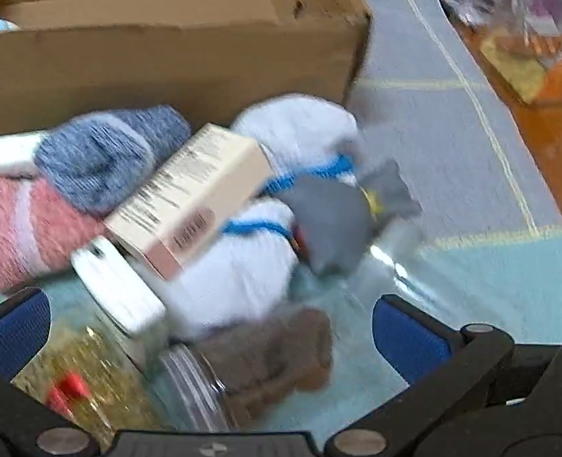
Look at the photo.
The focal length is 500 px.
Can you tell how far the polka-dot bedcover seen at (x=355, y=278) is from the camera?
no polka-dot bedcover in this image

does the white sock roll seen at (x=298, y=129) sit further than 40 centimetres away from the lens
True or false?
false

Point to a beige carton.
(x=190, y=200)

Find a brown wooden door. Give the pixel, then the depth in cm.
not in the image

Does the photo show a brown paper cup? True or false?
false

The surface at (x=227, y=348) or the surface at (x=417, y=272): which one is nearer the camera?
the surface at (x=227, y=348)

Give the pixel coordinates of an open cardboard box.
(x=123, y=82)

